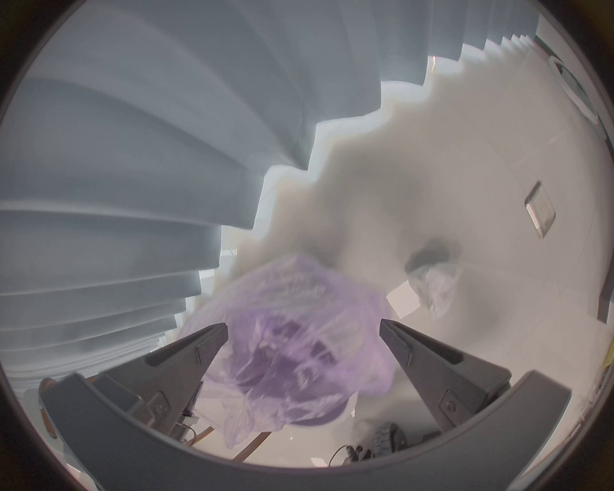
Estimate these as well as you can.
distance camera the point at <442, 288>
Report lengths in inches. 10.2
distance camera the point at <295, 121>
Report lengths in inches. 10.0
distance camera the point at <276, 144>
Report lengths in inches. 10.4
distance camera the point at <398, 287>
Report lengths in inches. 13.4
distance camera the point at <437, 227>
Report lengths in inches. 11.9
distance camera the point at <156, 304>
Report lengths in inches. 15.3
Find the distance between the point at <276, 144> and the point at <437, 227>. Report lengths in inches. 14.6
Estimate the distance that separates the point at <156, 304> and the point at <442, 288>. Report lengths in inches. 29.5
